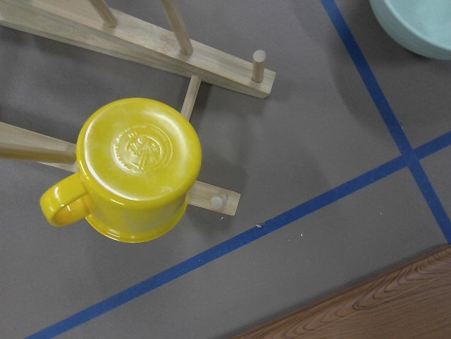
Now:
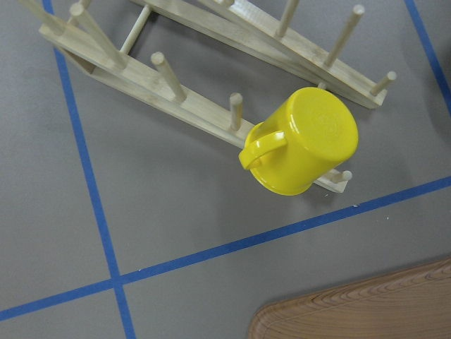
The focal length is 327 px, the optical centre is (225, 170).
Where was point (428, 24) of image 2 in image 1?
out of view
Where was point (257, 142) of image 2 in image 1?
[54, 190]
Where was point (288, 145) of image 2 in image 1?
[89, 193]
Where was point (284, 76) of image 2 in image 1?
[149, 74]
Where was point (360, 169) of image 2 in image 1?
[258, 177]
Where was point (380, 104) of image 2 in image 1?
[268, 91]
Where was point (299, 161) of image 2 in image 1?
[113, 211]
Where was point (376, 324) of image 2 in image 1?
out of view
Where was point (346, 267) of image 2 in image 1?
[258, 304]
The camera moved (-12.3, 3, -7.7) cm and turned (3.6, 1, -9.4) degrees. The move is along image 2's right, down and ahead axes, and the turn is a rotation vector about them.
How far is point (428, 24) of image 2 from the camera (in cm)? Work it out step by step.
Match in image 1: out of view, so can't triangulate
Estimated depth ~ 36.7 cm
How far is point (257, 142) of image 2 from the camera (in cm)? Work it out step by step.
Match in image 1: (54, 190)
Lens distortion: small
Without the rotation = (54, 190) rotated by (-3.6, -1, 9.4) degrees = (43, 182)
Parallax in x = 43 - 257 = -214 px
Pixels from centre = 43 - 225 = -182 px
Depth = (focal length * move right - pixels from centre * move ahead) / parallax = (327 * (-12.3) - (-182) * (-7.7)) / (-214) = (-4022.1 - 1401.4) / (-214) = -5423.5 / (-214) = 25.3 cm
